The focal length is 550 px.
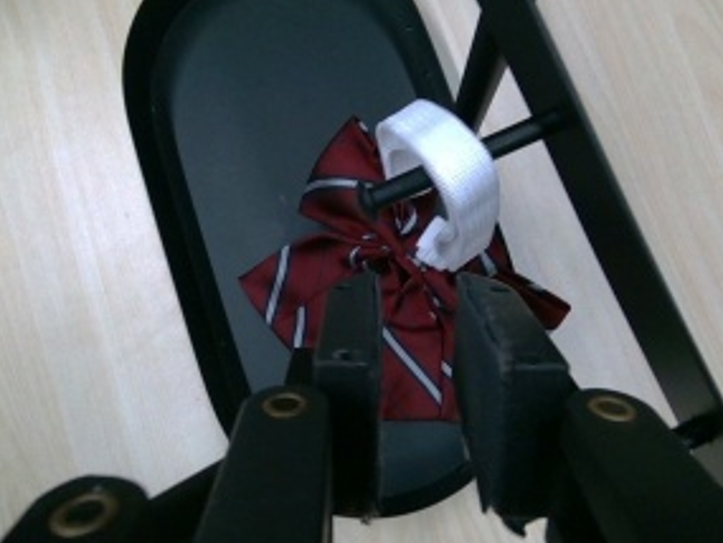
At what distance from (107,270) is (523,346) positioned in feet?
0.890

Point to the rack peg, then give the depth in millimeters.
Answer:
(516, 135), 106 millimeters

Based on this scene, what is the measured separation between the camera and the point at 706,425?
9.9 cm

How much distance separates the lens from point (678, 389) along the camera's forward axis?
0.106m

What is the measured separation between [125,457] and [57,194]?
147mm

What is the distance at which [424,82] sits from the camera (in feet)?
0.953

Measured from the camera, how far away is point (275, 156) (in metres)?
0.294

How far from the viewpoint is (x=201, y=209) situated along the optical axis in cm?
29.4

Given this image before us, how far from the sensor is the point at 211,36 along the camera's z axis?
30.3cm

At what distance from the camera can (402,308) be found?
27.1cm

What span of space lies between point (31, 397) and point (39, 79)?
175 millimetres

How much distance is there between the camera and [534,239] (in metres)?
0.287

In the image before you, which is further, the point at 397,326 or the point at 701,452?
the point at 397,326

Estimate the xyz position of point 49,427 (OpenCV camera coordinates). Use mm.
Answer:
(-165, 82, 288)

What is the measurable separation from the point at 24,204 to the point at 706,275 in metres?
0.365

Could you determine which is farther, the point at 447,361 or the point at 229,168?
the point at 229,168

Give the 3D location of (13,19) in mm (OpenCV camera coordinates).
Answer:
(-198, -144, 313)

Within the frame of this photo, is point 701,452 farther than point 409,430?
No
